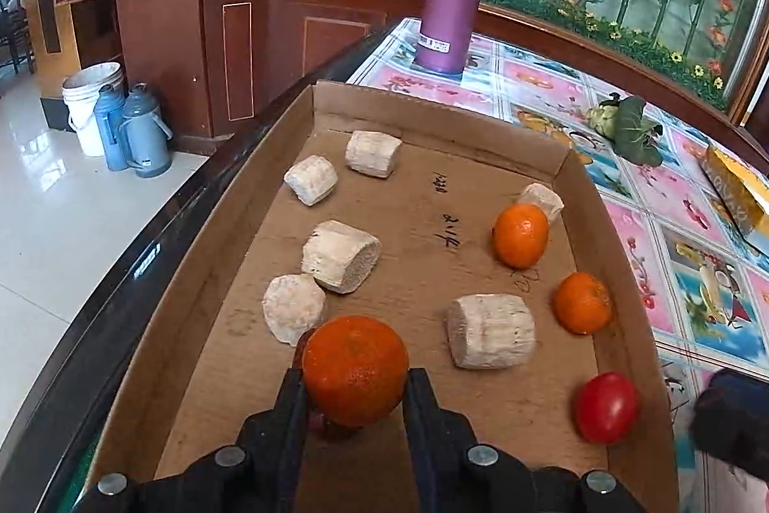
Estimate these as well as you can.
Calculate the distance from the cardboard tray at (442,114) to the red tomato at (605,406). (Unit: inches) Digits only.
8.6
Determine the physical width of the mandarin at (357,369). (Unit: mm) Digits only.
32
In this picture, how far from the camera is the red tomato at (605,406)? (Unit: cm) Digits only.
13.6
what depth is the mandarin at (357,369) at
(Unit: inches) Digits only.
4.3
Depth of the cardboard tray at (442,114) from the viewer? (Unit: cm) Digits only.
26.5
